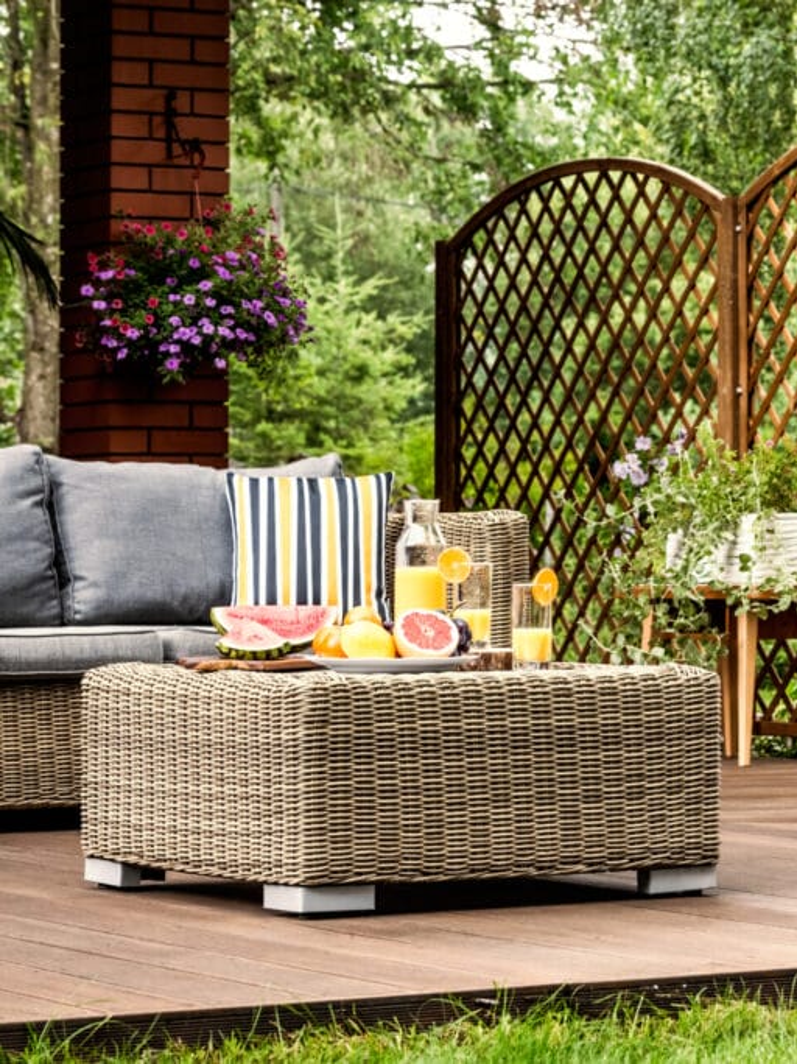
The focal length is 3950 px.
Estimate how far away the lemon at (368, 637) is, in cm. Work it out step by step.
Opposite edges: (339, 639), (393, 639)
Actual size: about 8.0 cm
Apparent size = 393 - 339 = 54 px
Distance = focal length * actual size / apparent size = 3950 * 8.0 / 54 = 585.2 cm
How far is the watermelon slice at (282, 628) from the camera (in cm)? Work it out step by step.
Opposite edges: (212, 619), (336, 619)
Actual size: about 22.6 cm
Apparent size = 336 - 212 = 124 px
Distance = focal length * actual size / apparent size = 3950 * 22.6 / 124 = 719.9 cm
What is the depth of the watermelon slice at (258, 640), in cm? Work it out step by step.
Opposite edges: (216, 641), (291, 646)
Actual size: about 11.3 cm
Apparent size = sqrt((291 - 216)^2 + (646 - 641)^2) = 75 px
Distance = focal length * actual size / apparent size = 3950 * 11.3 / 75 = 595.1 cm
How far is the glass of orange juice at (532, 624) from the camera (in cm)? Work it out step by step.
Opposite edges: (529, 582), (529, 666)
Actual size: about 12.5 cm
Apparent size = 666 - 582 = 84 px
Distance = focal length * actual size / apparent size = 3950 * 12.5 / 84 = 587.8 cm
